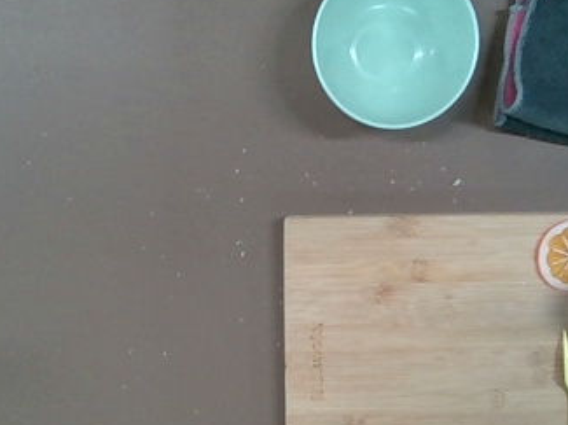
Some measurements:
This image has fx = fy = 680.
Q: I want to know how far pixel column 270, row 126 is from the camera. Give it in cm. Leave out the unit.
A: 54.8
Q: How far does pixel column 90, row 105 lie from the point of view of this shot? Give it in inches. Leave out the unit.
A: 21.4
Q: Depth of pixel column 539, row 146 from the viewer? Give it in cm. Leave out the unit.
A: 55.2
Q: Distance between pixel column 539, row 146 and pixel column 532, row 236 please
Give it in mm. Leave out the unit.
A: 74
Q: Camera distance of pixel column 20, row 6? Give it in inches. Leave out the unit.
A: 21.0
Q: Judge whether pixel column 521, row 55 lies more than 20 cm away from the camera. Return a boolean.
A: true
